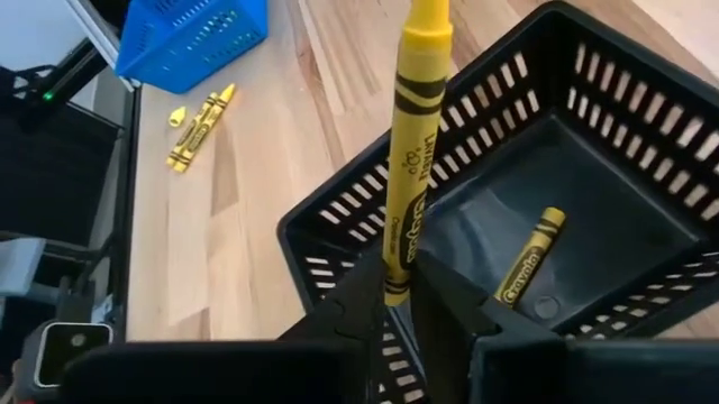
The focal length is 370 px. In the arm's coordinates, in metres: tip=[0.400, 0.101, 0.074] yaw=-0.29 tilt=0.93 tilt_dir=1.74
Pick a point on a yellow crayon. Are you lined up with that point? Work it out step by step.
Yellow crayon: pixel (407, 146)
Where the gripper would land, going straight down: (475, 302)
Offset right in the image ≈ 0.020 m (measured in the arm's xy plane; from this camera angle, the point appears left of the landing spot)
Offset up in the image ≈ 0.012 m
Image right, in the arm's axes = (cos(yaw), sin(yaw)) = (cos(-0.29), sin(-0.29)) = (0.958, -0.286)
Image up, in the arm's axes = (-sin(yaw), cos(yaw)) = (0.286, 0.958)
Move = offset right × image right + offset up × image up = 0.020 × (0.958, -0.286) + 0.012 × (0.286, 0.958) = (0.023, 0.006) m
New position = tip + move = (0.400, 0.101) + (0.023, 0.006) = (0.423, 0.107) m
Distance to move = √(0.023² + 0.006²) = 0.024 m
Lined up (within 0.02 m)? 0.024 ≥ 0.02, so no
